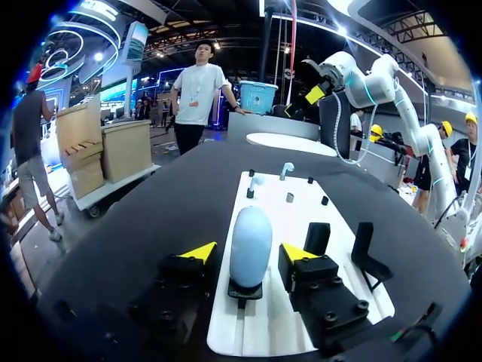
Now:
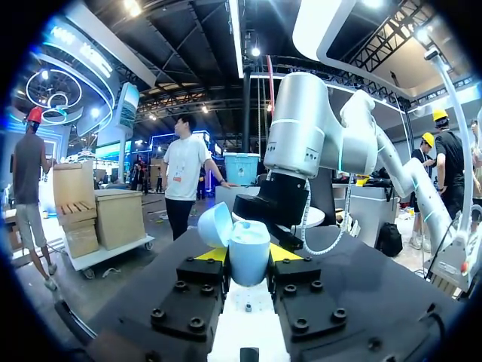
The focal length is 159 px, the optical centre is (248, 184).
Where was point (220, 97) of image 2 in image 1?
[235, 35]
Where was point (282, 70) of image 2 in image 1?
[306, 16]
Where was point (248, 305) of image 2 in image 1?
[291, 195]
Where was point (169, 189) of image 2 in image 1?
[180, 114]
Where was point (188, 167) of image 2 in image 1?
[203, 93]
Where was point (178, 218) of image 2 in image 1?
[188, 141]
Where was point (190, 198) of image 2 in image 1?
[202, 123]
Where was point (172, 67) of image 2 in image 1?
[183, 6]
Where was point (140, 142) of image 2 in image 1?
[147, 78]
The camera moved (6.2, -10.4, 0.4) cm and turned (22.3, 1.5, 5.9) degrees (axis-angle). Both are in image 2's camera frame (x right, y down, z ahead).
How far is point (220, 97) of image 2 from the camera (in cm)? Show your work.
Match in image 1: (235, 35)
Lens distortion: too large to triangulate
Depth by eye ≈ 477.0 cm
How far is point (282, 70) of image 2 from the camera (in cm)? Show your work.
Match in image 1: (306, 16)
Lens distortion: too large to triangulate
Depth by eye ≈ 276.3 cm
